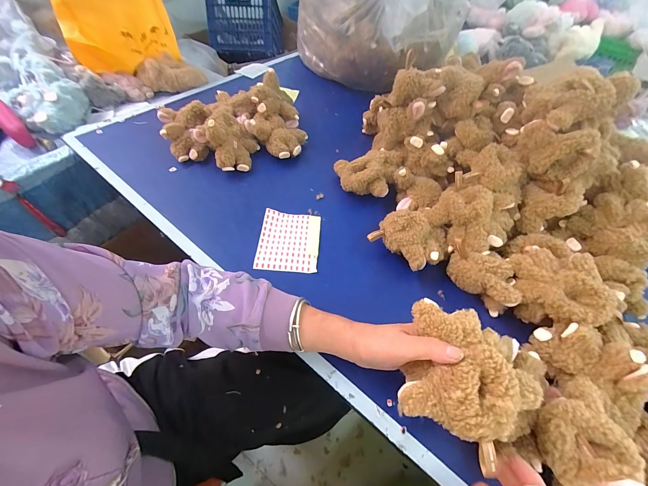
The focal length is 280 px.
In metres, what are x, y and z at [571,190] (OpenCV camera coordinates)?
(0.374, -0.080, 0.419)

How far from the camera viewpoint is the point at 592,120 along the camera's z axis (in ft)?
1.361

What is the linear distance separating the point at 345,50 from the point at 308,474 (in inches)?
42.64

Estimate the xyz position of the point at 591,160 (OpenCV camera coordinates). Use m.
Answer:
(0.395, -0.121, 0.409)

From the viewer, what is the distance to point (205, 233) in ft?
1.550

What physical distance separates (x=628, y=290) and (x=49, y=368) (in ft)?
2.247

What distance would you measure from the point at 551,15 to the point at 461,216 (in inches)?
42.81

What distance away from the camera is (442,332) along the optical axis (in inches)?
11.10

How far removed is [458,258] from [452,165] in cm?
18.4

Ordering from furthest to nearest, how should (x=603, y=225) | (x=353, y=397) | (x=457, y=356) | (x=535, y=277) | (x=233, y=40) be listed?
(x=233, y=40) → (x=603, y=225) → (x=535, y=277) → (x=353, y=397) → (x=457, y=356)

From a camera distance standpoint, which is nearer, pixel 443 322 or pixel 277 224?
pixel 443 322

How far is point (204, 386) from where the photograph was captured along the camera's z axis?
41.3 centimetres

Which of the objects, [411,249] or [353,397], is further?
[411,249]

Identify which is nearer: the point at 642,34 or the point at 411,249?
the point at 411,249

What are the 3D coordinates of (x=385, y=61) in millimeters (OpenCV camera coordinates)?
(152, -446, 679)

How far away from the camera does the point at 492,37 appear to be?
0.999 meters

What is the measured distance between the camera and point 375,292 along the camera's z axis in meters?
0.431

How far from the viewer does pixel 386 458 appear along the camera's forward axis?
29.59 inches

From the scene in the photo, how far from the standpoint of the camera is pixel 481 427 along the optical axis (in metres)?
0.241

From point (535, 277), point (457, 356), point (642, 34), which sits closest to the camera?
point (457, 356)

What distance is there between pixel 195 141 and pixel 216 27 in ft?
3.748

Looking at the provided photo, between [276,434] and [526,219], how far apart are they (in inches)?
21.15

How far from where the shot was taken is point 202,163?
56.2 cm
